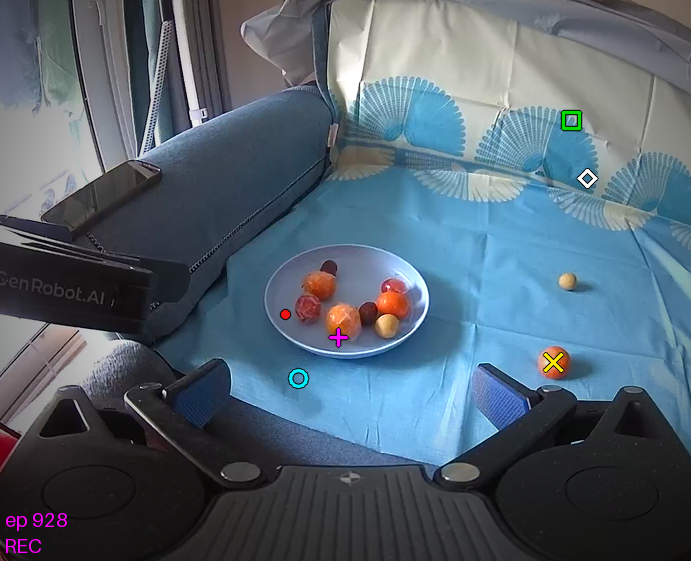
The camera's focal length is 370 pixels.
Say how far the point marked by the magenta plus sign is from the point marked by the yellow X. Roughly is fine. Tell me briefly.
It's about 0.24 m.
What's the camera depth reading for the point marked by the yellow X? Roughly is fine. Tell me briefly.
Estimated at 0.35 m.
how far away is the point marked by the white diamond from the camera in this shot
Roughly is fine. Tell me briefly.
Somewhere near 0.64 m.
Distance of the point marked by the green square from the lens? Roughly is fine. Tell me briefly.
It's roughly 0.60 m from the lens.
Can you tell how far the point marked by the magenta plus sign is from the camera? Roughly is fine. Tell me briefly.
About 0.41 m.
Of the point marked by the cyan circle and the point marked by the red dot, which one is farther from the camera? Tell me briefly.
The point marked by the red dot is farther.
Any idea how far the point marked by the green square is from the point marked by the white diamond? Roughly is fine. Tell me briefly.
Estimated: 0.13 m.
